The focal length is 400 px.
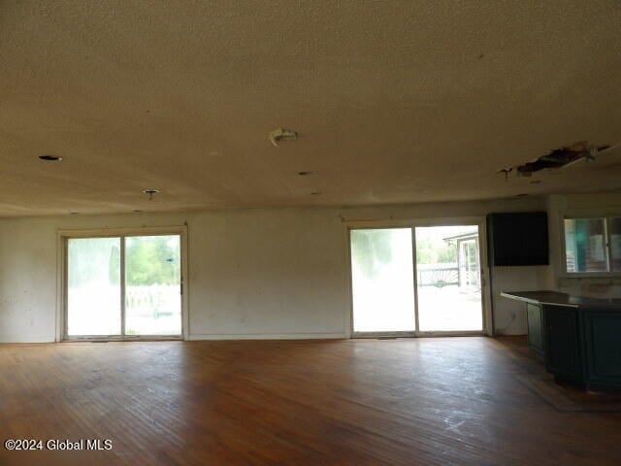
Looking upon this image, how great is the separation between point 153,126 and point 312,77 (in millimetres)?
1332

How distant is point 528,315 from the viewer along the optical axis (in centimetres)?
554

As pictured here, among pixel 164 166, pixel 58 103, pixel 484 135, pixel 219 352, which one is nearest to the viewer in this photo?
pixel 58 103

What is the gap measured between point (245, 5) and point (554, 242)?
6833 mm

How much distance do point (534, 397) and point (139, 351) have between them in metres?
5.76

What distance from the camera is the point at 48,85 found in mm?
2115

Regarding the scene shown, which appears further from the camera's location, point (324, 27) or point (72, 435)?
point (72, 435)

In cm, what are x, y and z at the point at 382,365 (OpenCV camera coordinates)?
(97, 178, 530)

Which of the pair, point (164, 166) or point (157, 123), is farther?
point (164, 166)

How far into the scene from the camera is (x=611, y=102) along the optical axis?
256 centimetres

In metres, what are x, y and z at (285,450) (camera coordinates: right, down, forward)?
(-0.19, 1.67, 3.03)

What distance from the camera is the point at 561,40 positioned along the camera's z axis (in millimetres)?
1789

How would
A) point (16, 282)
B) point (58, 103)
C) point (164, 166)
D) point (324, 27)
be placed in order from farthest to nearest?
point (16, 282)
point (164, 166)
point (58, 103)
point (324, 27)

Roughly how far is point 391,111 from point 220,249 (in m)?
5.47

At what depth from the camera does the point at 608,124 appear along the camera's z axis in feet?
9.95

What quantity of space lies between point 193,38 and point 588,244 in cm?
718

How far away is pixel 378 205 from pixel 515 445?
15.6ft

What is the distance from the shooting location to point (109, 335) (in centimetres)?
767

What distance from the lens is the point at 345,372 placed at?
5.04 meters

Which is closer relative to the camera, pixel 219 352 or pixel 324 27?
pixel 324 27

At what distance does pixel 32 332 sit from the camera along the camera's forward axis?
7.69 meters

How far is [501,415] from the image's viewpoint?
141 inches

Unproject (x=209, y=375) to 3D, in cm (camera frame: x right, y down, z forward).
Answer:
(-131, 184, 512)
